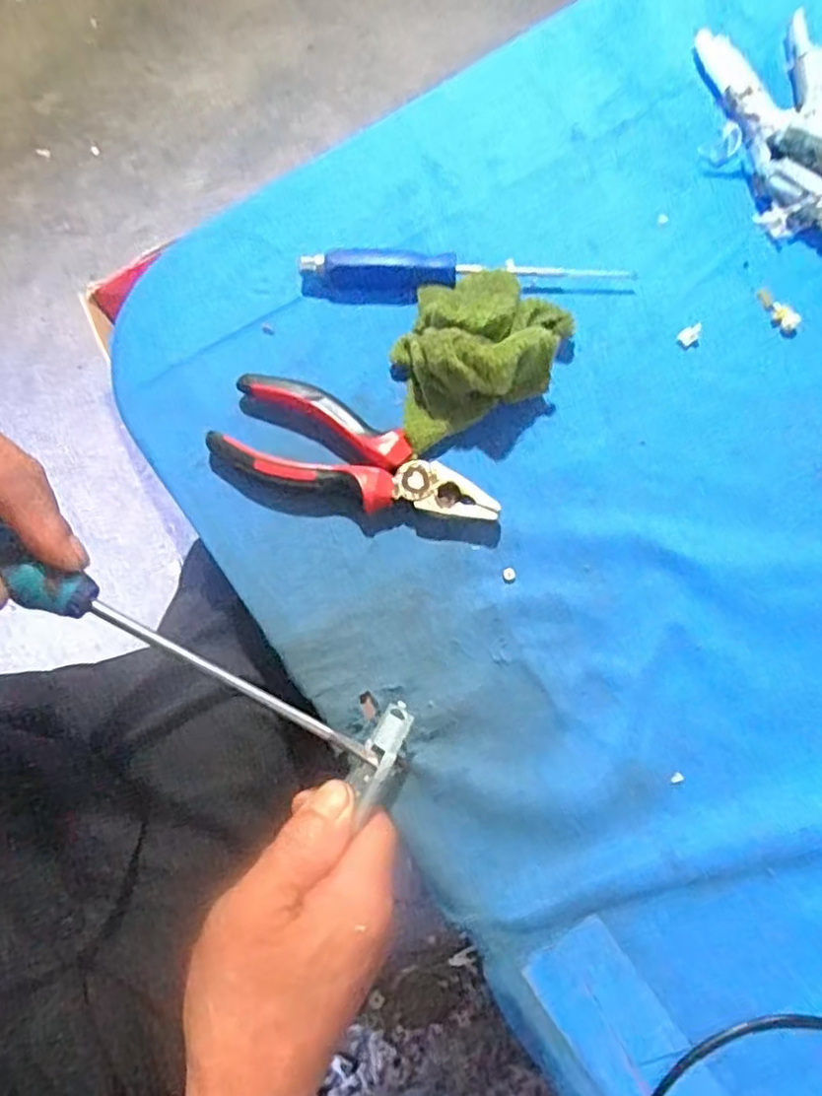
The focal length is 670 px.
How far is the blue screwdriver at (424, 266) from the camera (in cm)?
39.5
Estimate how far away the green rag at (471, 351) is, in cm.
36.7
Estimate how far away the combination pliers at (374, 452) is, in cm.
35.8
